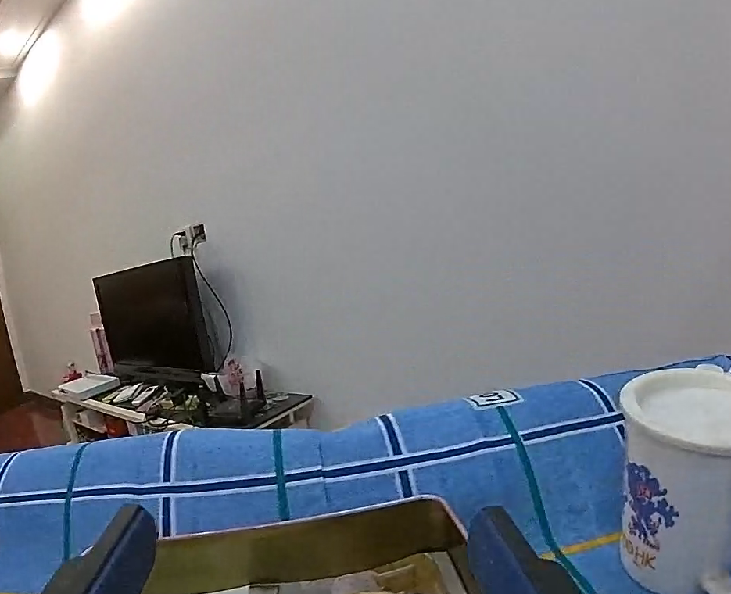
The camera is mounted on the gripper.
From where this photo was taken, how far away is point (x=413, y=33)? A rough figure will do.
About 1.2 meters
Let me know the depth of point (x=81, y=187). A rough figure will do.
About 2.3 meters
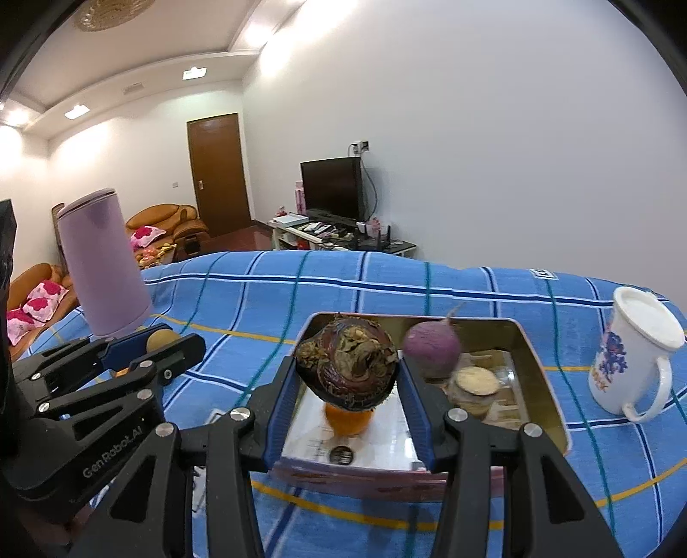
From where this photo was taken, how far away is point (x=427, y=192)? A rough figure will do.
About 1.3 meters
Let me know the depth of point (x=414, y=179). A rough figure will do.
About 1.4 meters
